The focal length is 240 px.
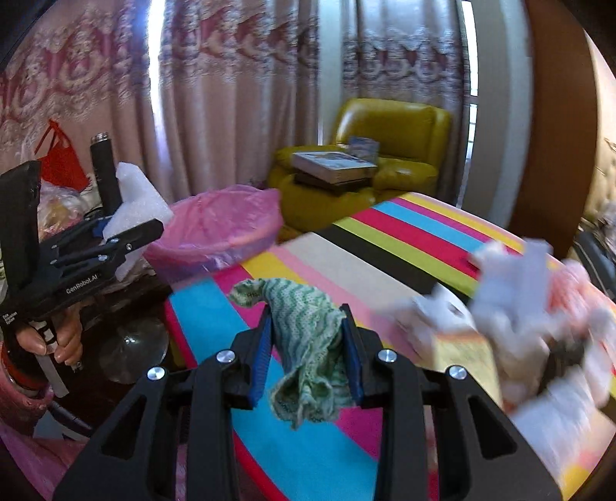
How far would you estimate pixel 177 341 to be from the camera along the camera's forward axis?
0.207 meters

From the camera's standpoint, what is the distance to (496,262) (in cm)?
21.3

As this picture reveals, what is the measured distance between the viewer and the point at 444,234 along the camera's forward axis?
38.0 centimetres

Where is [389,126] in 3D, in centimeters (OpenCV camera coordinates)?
(53.5, -83.0, 133.0)

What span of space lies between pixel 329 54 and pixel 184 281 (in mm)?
1901

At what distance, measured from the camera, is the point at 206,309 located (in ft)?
0.823

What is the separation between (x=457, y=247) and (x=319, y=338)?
351mm

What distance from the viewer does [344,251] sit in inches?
13.57

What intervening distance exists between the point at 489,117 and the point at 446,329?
1510 millimetres

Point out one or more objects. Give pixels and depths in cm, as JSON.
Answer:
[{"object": "table cover", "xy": [404, 246], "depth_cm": 34.9}, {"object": "pink bag", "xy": [219, 227], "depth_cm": 50.9}, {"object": "armchair", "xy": [389, 135], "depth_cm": 134.7}, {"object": "cloth", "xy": [308, 347], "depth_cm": 9.1}]

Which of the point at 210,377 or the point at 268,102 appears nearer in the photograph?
the point at 210,377

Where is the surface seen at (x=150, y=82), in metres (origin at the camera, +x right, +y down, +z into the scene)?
(-0.641, -0.698, 0.614)

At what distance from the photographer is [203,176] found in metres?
1.048

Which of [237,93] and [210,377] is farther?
[237,93]

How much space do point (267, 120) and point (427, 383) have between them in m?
1.533

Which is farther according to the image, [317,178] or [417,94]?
[417,94]

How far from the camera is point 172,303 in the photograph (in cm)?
25.2

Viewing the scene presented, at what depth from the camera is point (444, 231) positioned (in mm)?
388
